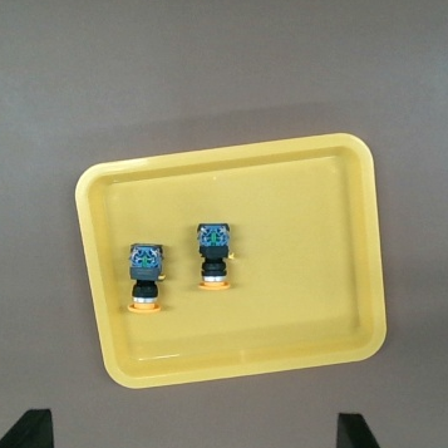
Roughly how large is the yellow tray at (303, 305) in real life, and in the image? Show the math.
Real size: about 33.4 cm
Edge pixels: (91, 279), (378, 243)
Size in the image = sqrt((378 - 91)^2 + (279 - 243)^2) = 289 px
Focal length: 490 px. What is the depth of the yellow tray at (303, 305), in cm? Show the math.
Depth = focal length * real size / size in the image = 490 * 33.4 / 289 = 56.6 cm
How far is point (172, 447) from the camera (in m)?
0.615
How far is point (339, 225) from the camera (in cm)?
57.6
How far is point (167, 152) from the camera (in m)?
0.561
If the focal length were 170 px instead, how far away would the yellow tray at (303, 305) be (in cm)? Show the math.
Depth = focal length * real size / size in the image = 170 * 33.4 / 289 = 19.6 cm
